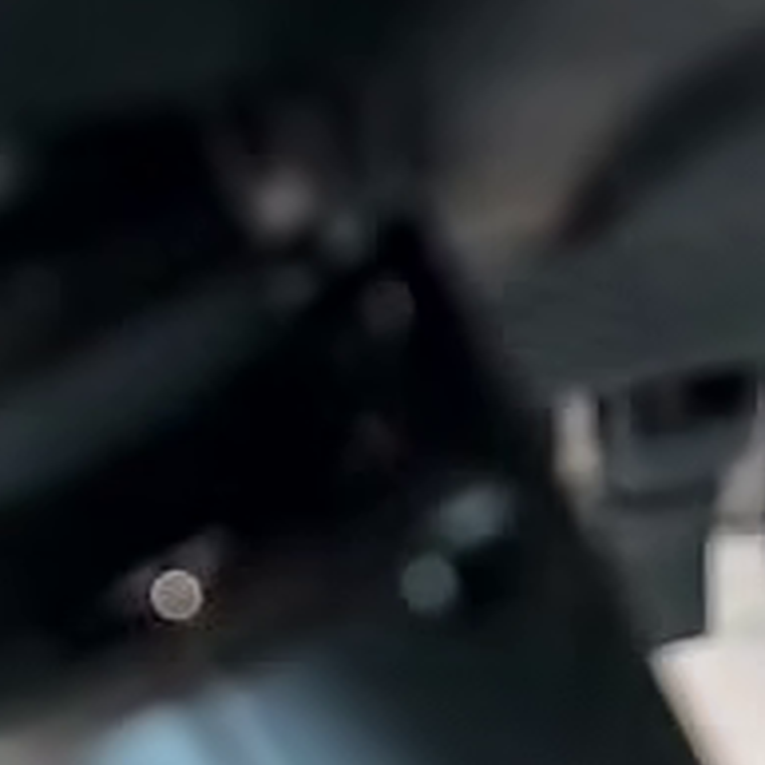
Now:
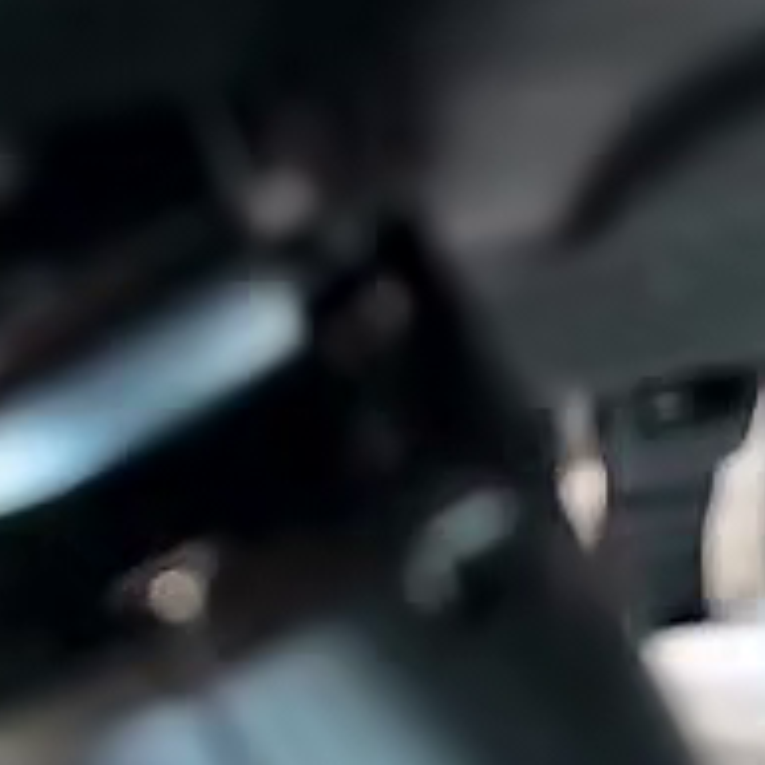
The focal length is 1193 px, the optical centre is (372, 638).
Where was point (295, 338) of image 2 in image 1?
moved
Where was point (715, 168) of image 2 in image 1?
on the gripper
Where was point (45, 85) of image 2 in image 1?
on the gripper
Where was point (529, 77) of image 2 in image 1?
on the gripper
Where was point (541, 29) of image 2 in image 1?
on the gripper
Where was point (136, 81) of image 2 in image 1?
on the gripper
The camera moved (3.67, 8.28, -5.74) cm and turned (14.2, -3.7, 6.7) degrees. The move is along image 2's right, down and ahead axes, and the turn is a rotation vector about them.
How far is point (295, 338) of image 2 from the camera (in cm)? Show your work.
In image 1: it moved, so can't triangulate
Depth by eye ≈ 5.6 cm
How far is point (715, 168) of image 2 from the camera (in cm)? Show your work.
In image 1: it moves with the camera, so can't triangulate
Depth by eye ≈ 6.2 cm
